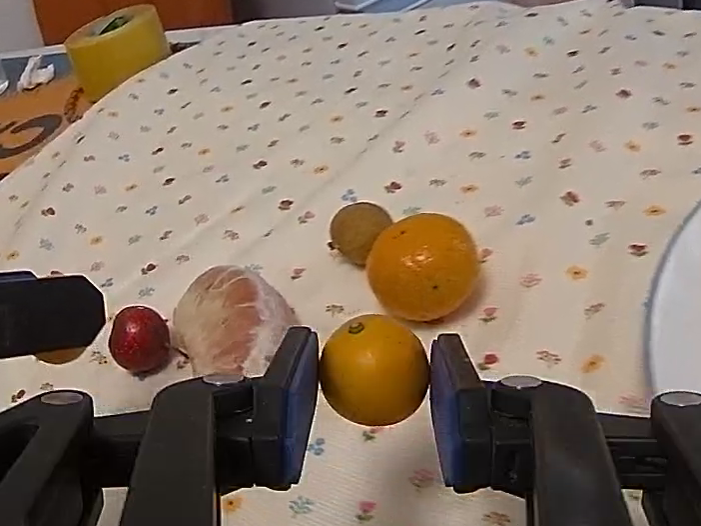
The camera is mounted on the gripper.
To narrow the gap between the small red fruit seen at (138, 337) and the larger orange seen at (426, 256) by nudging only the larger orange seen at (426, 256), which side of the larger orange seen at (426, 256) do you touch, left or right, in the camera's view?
right
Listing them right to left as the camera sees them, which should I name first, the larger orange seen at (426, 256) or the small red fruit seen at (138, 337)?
the larger orange
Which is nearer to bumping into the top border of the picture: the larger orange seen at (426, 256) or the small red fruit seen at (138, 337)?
the larger orange
